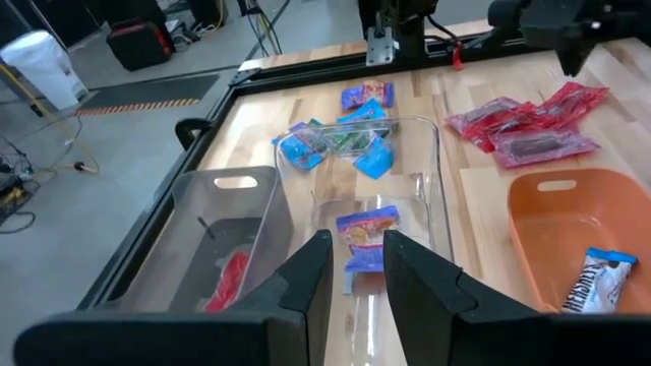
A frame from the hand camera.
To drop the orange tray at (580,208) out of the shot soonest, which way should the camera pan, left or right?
left
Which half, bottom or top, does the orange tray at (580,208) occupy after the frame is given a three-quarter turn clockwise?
top
